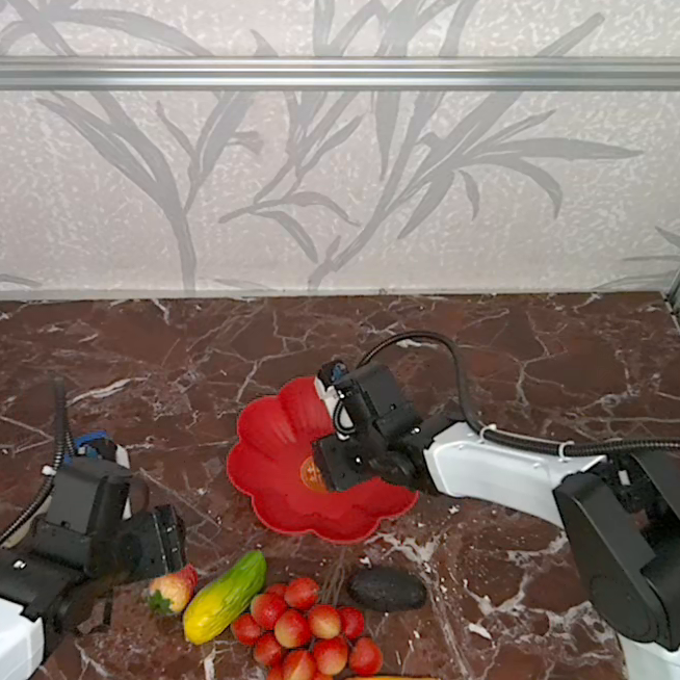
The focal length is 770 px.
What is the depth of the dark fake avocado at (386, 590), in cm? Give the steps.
True span ~ 9.0 cm
Edge pixels: (348, 590), (425, 590)
Span in pixels = 425 - 348 = 77 px
Distance from the camera = focal length * true span / span in pixels = 770 * 9.0 / 77 = 90.0 cm
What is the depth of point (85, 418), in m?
1.089
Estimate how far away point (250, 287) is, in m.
1.274
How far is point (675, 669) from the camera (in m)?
0.571
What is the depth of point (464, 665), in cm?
87.2
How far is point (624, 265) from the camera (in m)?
1.247
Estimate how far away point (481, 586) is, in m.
0.930
